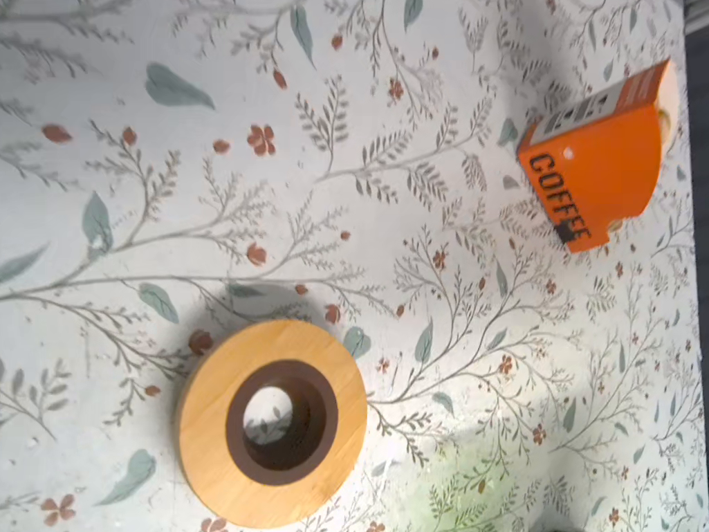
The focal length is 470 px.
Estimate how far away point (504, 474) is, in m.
0.390
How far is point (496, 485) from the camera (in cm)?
38.4
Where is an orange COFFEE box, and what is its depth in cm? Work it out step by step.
Location: (591, 151)
Edge pixels: (588, 98), (642, 212)
Apparent span = sqrt((642 - 588)**2 + (212 - 98)**2) = 126 px
True span ~ 9.5 cm
Distance from the camera = focal length * true span / apparent span = 470 * 9.5 / 126 = 35.4 cm
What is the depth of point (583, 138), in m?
0.359
